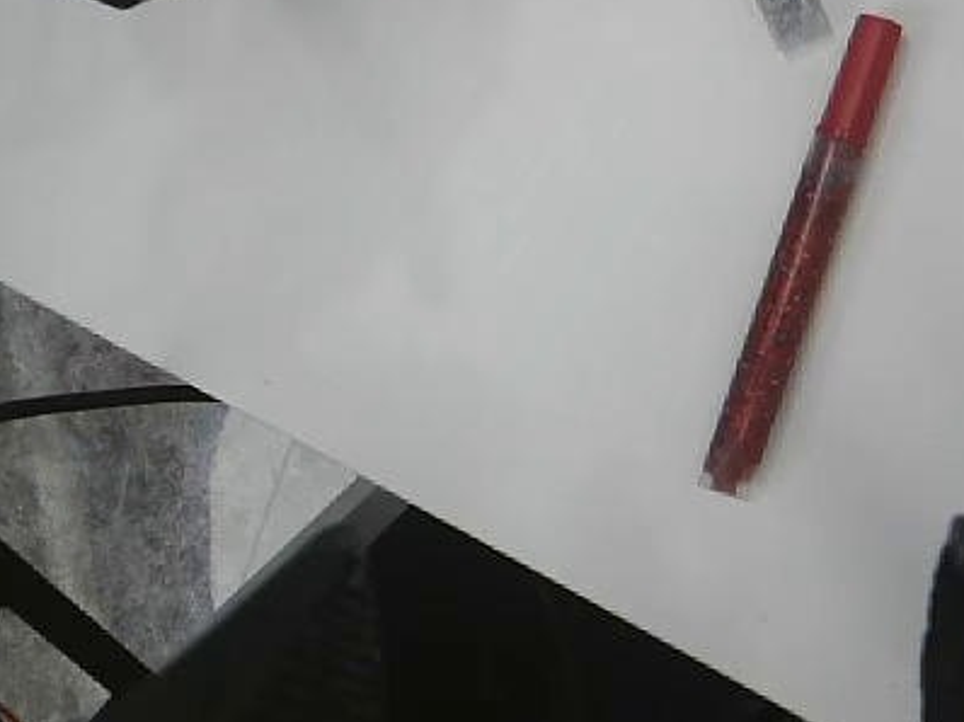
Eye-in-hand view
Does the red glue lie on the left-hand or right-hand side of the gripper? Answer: Right.
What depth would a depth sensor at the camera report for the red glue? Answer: 30.8 cm.
